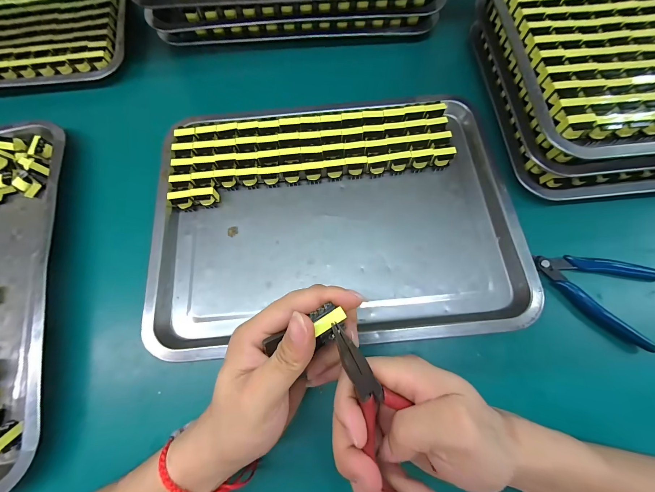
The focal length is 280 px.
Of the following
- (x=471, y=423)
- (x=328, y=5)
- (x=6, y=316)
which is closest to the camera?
(x=471, y=423)

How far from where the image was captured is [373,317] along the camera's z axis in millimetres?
276

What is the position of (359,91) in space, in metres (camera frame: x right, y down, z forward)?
(0.056, -0.268, 0.480)

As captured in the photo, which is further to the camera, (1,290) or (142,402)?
(1,290)

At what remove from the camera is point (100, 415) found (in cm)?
25.9

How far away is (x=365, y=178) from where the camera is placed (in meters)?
0.324

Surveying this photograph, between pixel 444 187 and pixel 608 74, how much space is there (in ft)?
0.588

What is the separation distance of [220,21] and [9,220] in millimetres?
354

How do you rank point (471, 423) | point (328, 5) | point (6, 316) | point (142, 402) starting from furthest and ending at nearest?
point (328, 5), point (6, 316), point (142, 402), point (471, 423)

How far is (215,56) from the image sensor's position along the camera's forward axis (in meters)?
0.427

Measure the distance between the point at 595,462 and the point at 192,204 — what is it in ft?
1.291

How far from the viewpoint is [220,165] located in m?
0.313

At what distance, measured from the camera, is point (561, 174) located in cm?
27.6

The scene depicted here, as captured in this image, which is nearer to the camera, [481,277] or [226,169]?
[481,277]

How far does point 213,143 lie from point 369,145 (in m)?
0.181

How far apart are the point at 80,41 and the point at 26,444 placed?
0.469 metres

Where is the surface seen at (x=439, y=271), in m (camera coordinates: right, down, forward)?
(0.116, 0.026, 0.286)

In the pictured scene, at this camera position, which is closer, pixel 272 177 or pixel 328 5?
pixel 272 177

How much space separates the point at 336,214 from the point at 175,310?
0.197m

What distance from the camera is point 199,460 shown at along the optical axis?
17.2 centimetres

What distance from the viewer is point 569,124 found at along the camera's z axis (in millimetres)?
249

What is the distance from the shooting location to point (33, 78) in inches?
14.74

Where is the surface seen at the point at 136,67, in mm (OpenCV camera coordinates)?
(-280, -261, 404)
